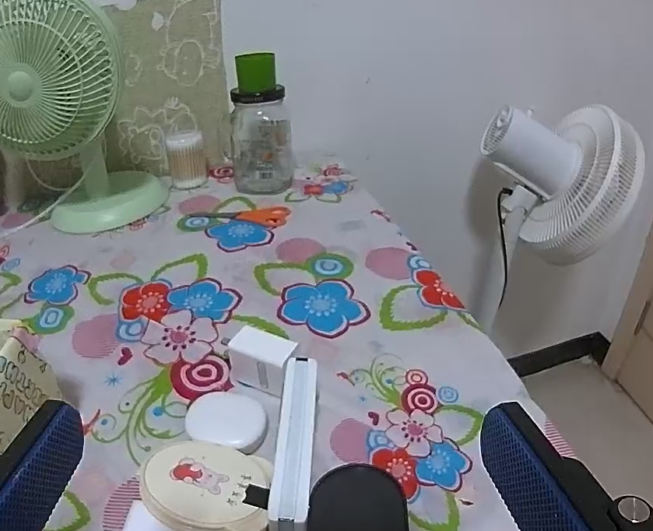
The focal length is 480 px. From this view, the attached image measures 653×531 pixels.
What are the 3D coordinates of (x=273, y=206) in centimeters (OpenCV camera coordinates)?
(-6.7, -7.5, 60.9)

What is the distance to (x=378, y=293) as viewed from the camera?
1.462 ft

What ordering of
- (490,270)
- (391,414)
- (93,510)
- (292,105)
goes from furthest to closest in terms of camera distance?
(490,270), (292,105), (391,414), (93,510)

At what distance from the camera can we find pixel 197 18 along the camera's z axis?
0.624 m

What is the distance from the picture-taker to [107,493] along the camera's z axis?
25.8 centimetres

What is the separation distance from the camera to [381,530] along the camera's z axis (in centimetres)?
22.8

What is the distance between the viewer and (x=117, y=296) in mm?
442

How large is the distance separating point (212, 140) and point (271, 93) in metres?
0.185

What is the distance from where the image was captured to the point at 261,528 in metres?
0.220

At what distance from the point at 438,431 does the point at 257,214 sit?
370 millimetres

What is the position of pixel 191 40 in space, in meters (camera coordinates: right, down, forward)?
(-0.195, -0.337, 0.640)

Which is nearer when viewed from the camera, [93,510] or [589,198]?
[93,510]

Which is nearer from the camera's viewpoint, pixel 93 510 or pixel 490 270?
pixel 93 510

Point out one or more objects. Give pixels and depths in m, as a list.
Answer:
- floral cloth-covered table [338,273]: 0.475 m

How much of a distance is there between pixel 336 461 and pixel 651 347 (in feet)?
4.072

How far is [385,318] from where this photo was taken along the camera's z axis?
41.3 cm

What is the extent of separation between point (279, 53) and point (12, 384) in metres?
0.615

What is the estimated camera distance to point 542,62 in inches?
31.53
